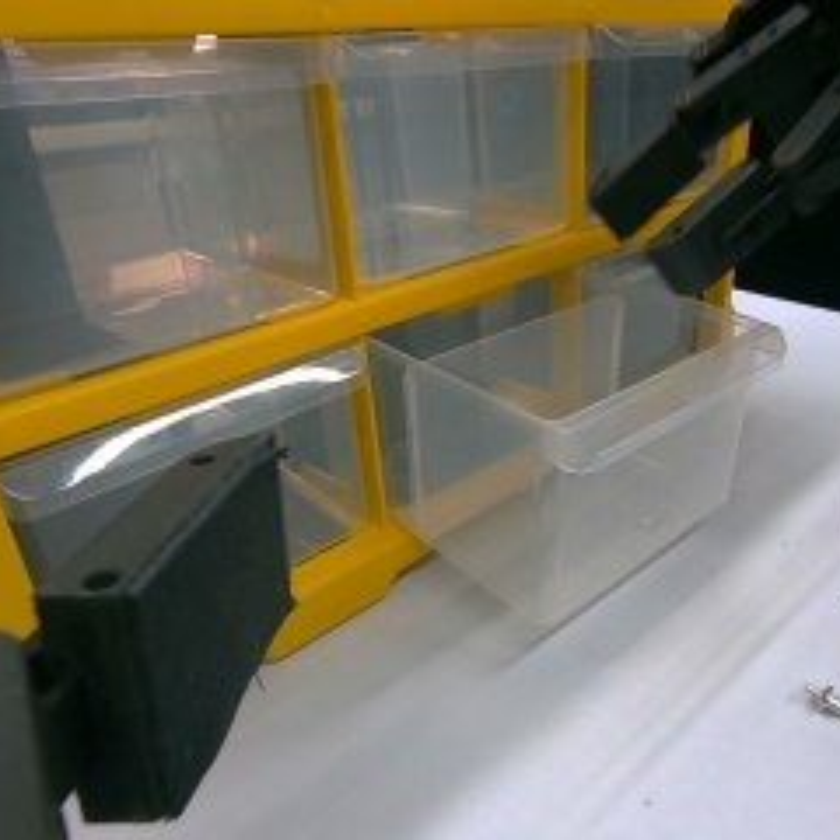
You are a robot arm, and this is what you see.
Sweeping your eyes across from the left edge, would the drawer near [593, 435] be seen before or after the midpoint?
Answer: After.
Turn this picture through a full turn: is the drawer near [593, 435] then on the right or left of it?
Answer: Right.
